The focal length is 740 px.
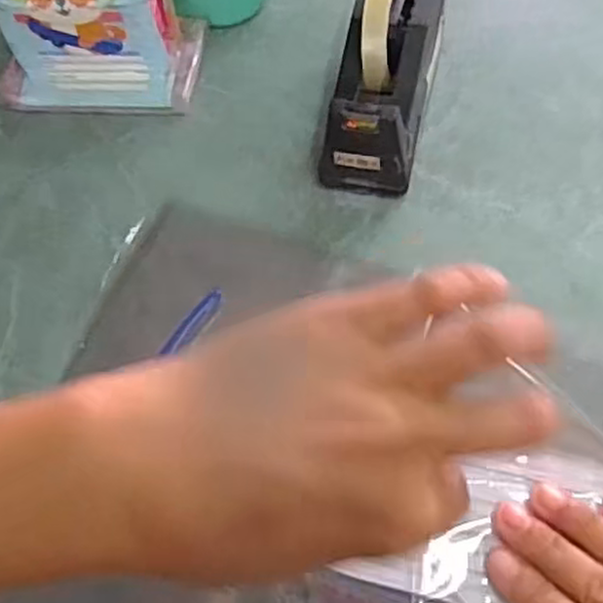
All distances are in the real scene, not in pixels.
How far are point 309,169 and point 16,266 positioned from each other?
0.263 meters

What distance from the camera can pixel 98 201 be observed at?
0.662 m

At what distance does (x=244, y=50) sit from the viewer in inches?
29.17

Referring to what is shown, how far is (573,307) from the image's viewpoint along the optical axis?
0.546 m

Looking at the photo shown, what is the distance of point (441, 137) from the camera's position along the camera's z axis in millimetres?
655

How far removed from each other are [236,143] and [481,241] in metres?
0.249

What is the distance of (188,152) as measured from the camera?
68.4cm

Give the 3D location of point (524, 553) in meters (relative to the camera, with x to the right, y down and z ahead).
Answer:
(0.083, 0.093, 0.284)

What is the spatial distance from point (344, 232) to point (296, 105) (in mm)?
160

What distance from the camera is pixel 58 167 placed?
68.8cm

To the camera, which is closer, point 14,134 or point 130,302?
point 130,302

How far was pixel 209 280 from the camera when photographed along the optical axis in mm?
600

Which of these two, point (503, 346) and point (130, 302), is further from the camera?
point (130, 302)

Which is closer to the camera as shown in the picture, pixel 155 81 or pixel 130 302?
pixel 130 302

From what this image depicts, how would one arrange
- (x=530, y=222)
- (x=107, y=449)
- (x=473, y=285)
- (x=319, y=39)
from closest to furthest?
(x=107, y=449) < (x=473, y=285) < (x=530, y=222) < (x=319, y=39)

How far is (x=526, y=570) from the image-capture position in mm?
282

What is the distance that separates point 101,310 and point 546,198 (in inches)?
14.90

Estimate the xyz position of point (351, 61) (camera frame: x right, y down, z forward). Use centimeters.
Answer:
(4.1, -20.1, 59.6)

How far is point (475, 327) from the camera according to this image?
20.3cm

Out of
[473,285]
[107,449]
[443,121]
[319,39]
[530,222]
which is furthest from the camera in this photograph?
[319,39]

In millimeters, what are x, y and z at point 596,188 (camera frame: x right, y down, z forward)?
(252, -96, 609)

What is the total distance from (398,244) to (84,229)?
0.893 feet
